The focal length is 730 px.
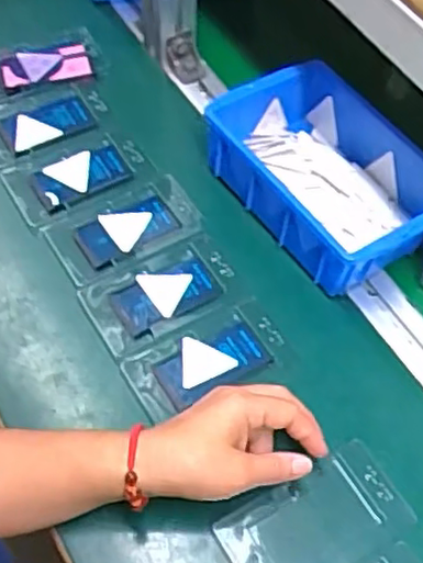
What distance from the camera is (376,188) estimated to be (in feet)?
2.239

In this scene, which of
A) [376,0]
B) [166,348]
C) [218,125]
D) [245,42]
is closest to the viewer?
[376,0]

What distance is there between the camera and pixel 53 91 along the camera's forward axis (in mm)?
740

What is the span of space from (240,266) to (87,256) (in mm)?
131

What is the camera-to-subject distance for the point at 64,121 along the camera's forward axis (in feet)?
2.346

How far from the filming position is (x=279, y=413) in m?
0.487

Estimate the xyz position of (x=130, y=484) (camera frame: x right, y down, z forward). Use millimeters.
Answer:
(-52, 130, 458)

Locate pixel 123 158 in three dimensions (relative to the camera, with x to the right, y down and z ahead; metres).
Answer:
(-0.082, -0.114, 0.693)

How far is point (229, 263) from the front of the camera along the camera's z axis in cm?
63.5

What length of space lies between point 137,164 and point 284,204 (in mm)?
160

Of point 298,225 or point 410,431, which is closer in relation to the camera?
point 410,431

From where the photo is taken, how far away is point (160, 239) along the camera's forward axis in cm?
64.3

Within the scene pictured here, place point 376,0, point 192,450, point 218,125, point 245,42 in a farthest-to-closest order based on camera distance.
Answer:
point 245,42
point 218,125
point 376,0
point 192,450

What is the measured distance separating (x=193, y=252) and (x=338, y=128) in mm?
201

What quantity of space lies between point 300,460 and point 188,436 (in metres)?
0.083

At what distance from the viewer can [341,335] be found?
59.6 centimetres

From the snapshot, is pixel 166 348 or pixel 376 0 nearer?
pixel 376 0

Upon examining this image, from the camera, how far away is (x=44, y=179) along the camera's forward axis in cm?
67.2

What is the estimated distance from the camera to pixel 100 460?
1.536 feet

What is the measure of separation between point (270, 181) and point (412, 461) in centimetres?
24.9

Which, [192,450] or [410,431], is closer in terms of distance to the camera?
[192,450]

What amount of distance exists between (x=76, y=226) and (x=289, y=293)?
194mm

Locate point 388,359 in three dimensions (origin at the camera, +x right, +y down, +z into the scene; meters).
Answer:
(0.144, 0.064, 0.595)
